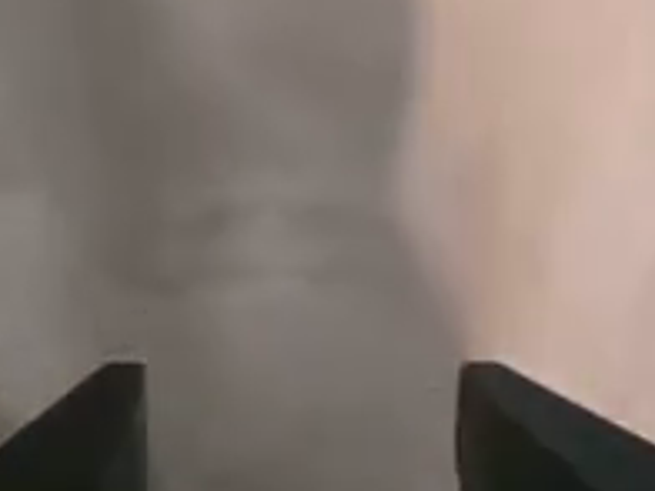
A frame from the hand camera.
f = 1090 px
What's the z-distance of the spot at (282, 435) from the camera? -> 0.156 m
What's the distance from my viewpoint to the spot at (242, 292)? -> 0.156 m
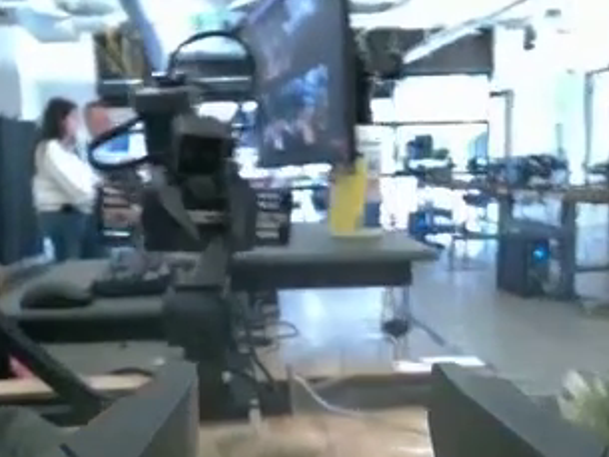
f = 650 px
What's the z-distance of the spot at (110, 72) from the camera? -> 4.958 m
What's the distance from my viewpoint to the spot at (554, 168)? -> 4.823 m
